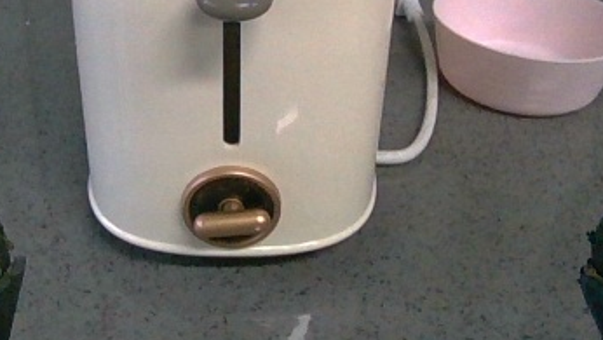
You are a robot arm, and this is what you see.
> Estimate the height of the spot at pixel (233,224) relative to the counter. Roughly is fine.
Roughly 44 millimeters.
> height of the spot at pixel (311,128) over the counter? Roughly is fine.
Roughly 77 millimeters.
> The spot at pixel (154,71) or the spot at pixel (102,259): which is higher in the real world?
The spot at pixel (154,71).
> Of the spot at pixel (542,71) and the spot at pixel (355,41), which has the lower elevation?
The spot at pixel (542,71).
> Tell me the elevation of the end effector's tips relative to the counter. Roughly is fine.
Roughly 156 millimeters.
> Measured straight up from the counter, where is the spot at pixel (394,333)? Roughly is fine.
Roughly 0 millimeters.
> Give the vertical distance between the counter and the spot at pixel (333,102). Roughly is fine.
Roughly 87 millimeters.
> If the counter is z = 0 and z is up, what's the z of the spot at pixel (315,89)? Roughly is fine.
Roughly 93 millimeters.
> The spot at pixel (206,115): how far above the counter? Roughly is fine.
Roughly 85 millimeters.
